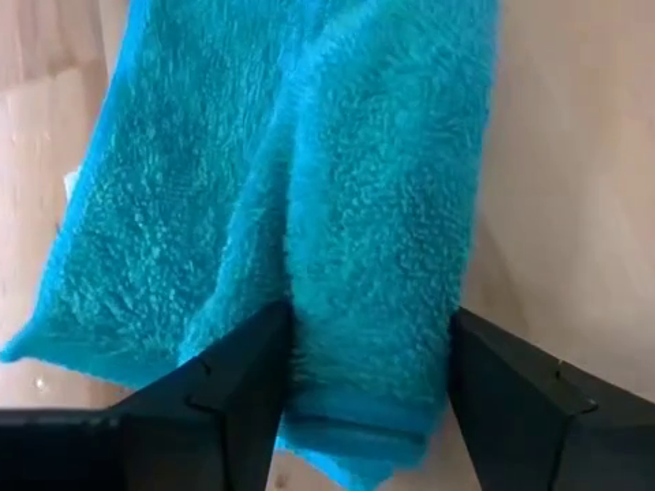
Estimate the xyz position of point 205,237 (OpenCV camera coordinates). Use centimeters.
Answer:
(-3.3, -0.2, 12.0)

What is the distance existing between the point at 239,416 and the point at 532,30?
0.130 meters

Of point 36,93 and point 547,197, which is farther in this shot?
point 36,93

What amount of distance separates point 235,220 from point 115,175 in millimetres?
40

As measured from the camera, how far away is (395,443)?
0.307 ft

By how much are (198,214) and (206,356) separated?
56mm

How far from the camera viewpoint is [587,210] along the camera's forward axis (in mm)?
113

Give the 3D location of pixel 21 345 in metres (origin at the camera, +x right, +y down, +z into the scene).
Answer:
(-0.081, 0.027, 0.116)

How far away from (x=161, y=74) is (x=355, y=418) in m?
0.110

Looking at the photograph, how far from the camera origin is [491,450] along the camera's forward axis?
7.9 centimetres

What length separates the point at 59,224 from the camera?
13.2 cm

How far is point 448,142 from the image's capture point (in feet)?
0.341

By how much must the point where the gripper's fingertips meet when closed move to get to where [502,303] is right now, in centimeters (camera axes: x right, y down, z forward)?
(3.3, -0.6, 0.1)

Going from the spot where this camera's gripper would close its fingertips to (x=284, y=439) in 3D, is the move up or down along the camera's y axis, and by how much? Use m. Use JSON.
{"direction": "down", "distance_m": 0.023}

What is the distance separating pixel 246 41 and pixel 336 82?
4.0 cm

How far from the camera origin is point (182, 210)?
12.2cm

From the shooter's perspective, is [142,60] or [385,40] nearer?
[385,40]

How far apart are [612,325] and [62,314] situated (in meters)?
0.140

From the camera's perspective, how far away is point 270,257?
0.355 ft

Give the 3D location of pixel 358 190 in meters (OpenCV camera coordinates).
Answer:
(0.007, -0.013, 0.103)

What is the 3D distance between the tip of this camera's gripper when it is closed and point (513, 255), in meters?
0.041

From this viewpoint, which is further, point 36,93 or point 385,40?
point 36,93

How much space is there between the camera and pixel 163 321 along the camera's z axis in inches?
4.51

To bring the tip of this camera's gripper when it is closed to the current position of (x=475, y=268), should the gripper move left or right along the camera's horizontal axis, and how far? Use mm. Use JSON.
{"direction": "right", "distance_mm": 27}

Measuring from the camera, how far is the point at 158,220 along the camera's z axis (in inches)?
4.78
